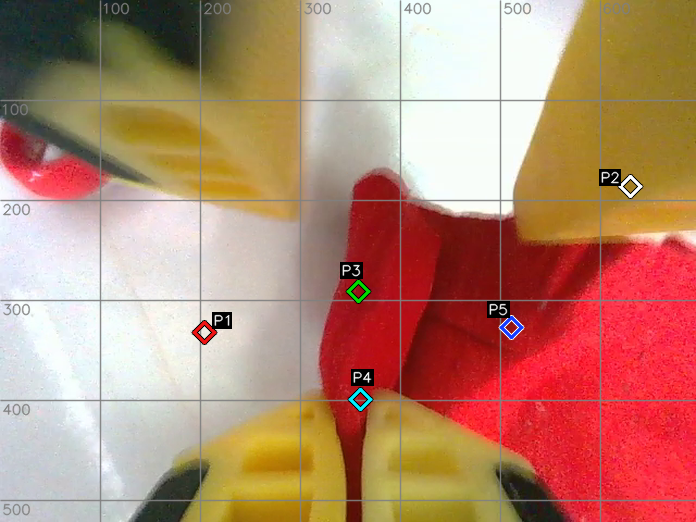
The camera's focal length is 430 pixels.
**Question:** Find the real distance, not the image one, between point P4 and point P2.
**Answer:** 5.4 cm.

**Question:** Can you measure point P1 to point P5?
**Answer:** 7.1 cm.

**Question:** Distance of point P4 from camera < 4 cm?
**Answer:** No.

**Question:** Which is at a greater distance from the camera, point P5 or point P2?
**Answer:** Point P5.

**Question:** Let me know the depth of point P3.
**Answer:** 8.3 cm.

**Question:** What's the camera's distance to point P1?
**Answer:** 10.3 cm.

